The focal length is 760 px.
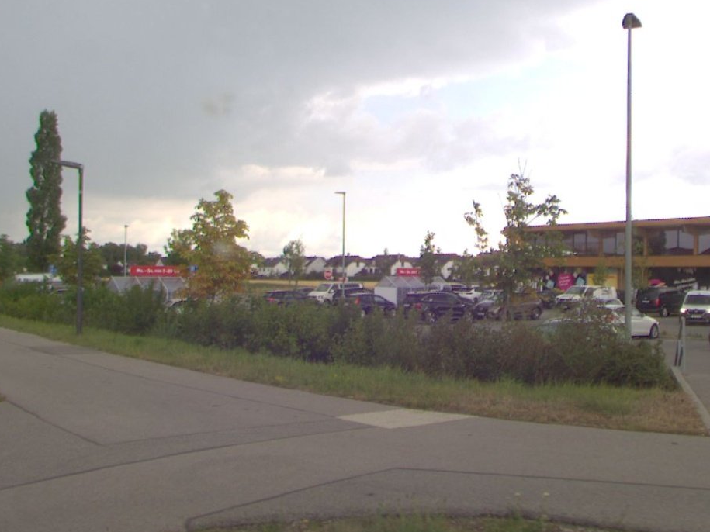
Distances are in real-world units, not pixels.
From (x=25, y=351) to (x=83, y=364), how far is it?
9.37 feet

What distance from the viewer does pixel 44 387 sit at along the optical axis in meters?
9.68

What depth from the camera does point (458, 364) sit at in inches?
498

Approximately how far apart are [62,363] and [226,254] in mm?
12228

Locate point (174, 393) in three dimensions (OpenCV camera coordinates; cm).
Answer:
(-215, 147, 931)

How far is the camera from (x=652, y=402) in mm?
8518

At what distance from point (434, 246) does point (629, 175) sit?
29.9 m

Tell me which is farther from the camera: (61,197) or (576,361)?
(61,197)

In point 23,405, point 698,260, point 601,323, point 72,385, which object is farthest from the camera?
point 698,260

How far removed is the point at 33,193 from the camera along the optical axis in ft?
253

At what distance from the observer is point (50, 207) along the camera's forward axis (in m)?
77.5

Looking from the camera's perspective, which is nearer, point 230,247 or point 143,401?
point 143,401

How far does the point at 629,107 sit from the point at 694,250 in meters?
64.9

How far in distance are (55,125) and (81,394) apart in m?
75.0

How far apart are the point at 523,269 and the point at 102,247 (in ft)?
90.4

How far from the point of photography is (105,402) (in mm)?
8511

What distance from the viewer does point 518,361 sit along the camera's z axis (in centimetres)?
1172

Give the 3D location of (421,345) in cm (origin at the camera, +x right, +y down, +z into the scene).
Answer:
(118, 133, 1325)

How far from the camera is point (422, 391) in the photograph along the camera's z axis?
914 centimetres

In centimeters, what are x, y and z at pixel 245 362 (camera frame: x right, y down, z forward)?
(-173, 147, 1227)

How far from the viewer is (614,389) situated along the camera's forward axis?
9657mm

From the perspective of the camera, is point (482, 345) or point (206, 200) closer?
point (482, 345)

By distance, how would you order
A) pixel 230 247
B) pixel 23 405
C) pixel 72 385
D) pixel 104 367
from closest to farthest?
pixel 23 405 < pixel 72 385 < pixel 104 367 < pixel 230 247
